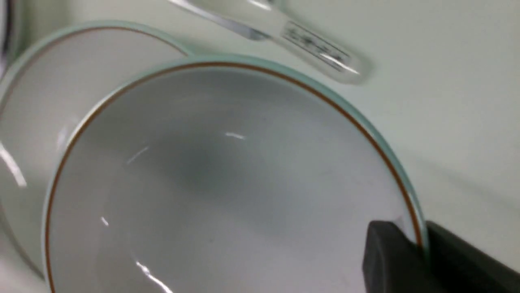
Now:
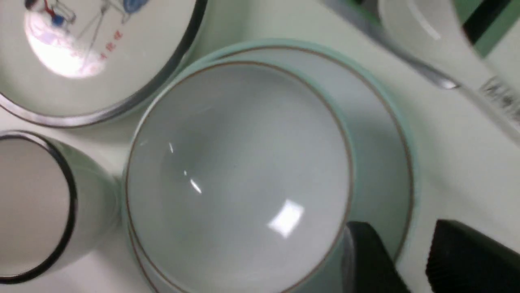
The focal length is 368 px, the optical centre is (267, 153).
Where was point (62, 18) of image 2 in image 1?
out of view
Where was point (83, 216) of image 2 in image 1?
out of view
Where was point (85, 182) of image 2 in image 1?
out of view
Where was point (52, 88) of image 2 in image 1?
out of view
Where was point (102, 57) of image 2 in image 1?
out of view
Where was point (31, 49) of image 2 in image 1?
out of view
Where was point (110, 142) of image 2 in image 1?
out of view
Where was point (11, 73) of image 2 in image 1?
out of view
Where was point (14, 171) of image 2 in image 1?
out of view
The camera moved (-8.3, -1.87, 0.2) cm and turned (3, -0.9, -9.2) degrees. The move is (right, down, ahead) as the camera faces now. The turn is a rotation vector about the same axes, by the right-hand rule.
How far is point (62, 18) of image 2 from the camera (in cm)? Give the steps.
Same point in image 1: out of view, so can't triangulate
Depth by eye ~ 27.3 cm
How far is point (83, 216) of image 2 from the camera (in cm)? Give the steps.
Same point in image 1: out of view, so can't triangulate
Depth by eye ~ 19.2 cm
